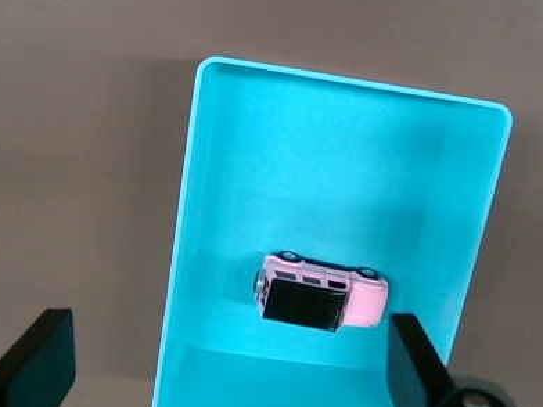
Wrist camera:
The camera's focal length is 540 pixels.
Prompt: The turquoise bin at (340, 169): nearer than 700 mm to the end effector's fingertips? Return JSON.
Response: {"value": true}

